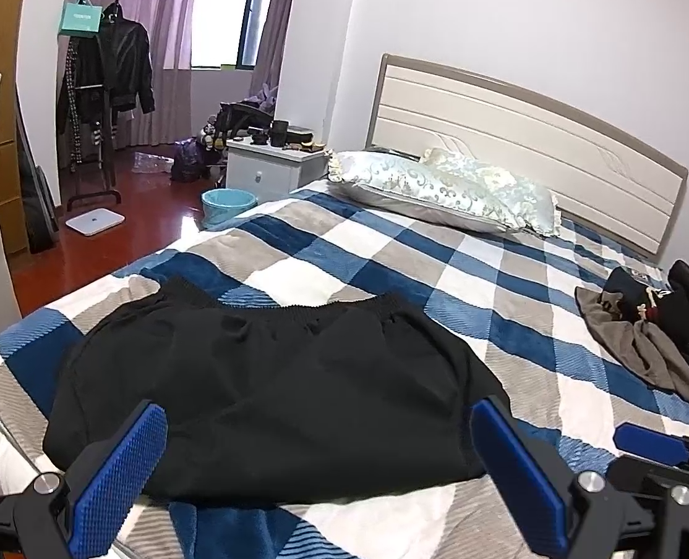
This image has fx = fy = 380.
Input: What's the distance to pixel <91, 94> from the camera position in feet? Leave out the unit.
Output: 5.9
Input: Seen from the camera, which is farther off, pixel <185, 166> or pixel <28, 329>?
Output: pixel <185, 166>
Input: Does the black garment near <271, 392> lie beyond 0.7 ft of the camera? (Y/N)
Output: Y
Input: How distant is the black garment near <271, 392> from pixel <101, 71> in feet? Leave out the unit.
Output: 7.8
